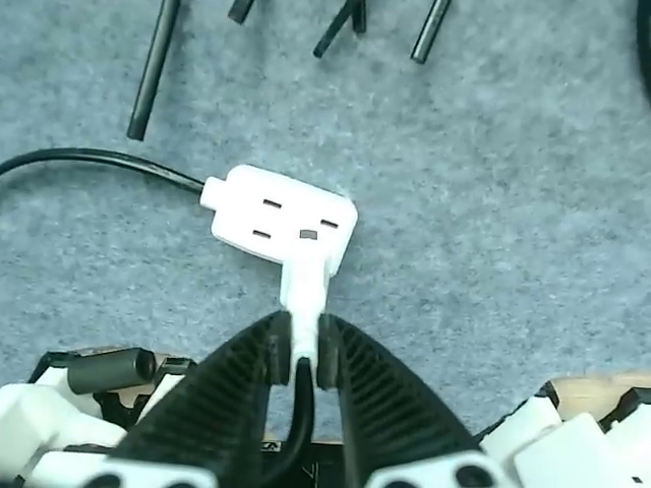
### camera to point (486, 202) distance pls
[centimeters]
Estimated at 18.2 centimeters.

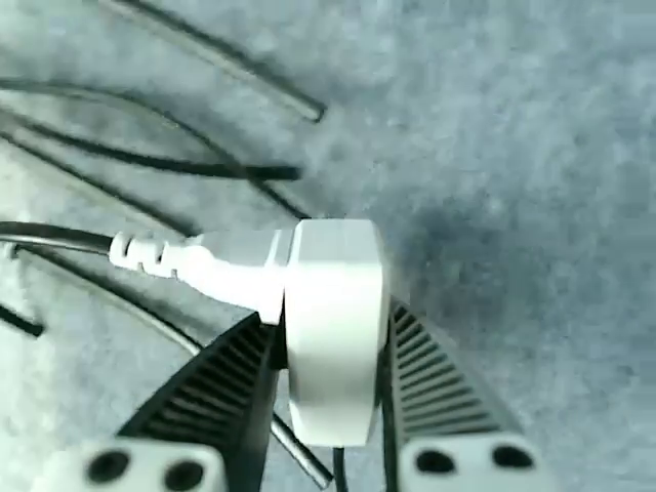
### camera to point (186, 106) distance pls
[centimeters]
Estimated at 13.2 centimeters.

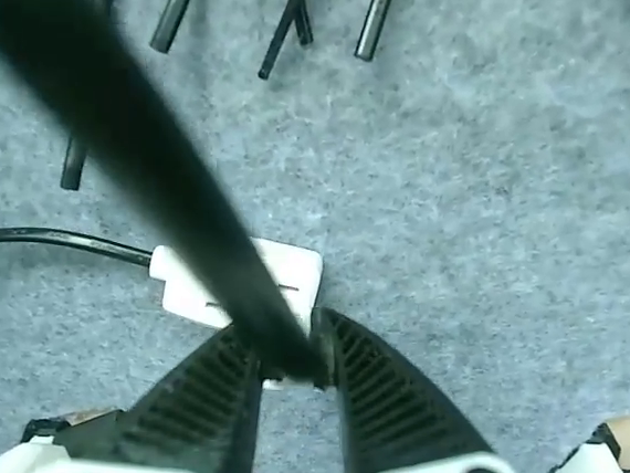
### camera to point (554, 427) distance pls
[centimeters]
Estimated at 18.9 centimeters.

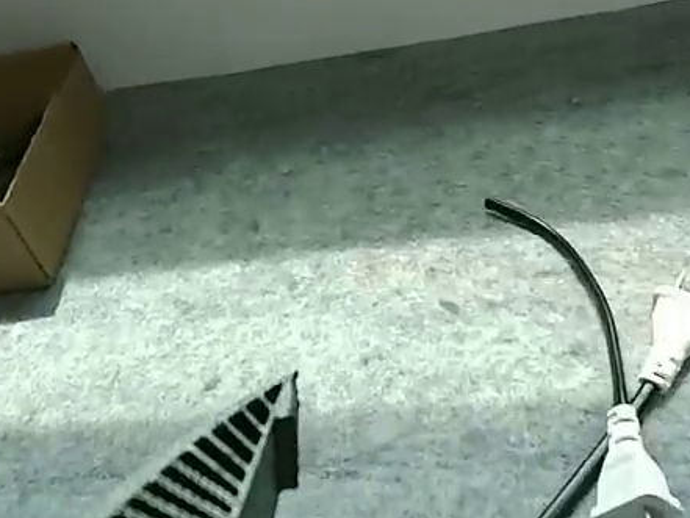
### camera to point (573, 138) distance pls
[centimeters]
Estimated at 34.2 centimeters.

